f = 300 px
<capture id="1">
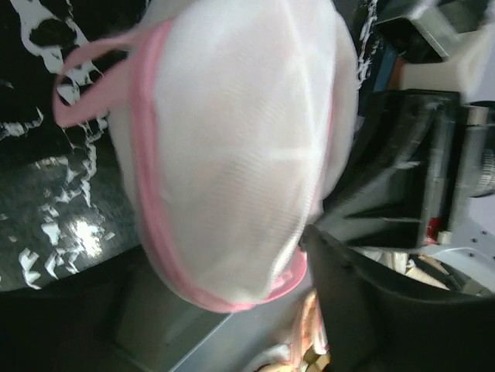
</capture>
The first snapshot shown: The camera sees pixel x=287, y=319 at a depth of 0.642 meters.
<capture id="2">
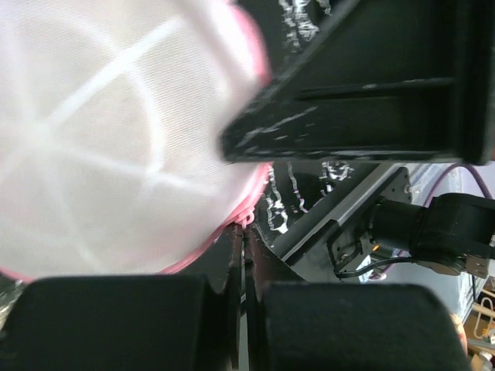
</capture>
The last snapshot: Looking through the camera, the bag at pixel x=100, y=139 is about 0.110 meters away.
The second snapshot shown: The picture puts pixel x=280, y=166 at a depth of 0.316 meters.
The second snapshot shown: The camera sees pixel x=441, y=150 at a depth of 0.092 meters.
